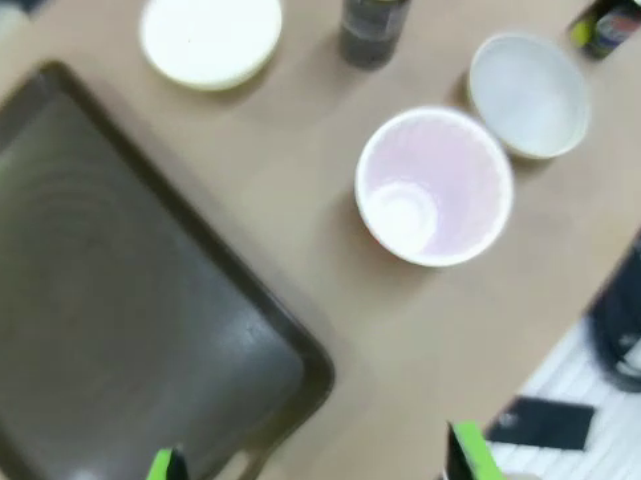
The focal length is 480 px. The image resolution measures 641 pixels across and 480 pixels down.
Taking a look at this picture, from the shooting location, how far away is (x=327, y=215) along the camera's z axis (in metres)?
0.394

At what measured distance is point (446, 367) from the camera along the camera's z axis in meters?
0.399

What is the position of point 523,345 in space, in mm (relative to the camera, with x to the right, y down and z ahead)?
(189, 95, 413)

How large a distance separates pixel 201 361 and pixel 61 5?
1.158ft

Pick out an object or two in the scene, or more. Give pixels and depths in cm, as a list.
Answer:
- bowl [211,25]: 35.5 cm
- can [377,3]: 31.4 cm
- cup [434,183]: 39.2 cm

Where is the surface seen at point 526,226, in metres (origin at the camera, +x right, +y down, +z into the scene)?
(0.194, -0.015, 0.428)

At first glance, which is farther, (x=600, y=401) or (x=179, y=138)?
(x=600, y=401)

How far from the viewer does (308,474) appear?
14.47 inches

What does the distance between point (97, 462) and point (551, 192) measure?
48.0 centimetres

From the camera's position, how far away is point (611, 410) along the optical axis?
599mm

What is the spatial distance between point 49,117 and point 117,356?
21.4 cm

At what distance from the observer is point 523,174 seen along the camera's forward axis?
0.432m

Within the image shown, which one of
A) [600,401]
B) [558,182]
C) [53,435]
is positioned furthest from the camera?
[600,401]

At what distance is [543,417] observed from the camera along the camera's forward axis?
56.6 cm

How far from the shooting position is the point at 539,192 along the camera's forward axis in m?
0.434

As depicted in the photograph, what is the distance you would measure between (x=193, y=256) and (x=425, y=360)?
212mm

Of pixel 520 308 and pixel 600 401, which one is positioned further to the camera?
pixel 600 401

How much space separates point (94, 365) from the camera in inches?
13.57
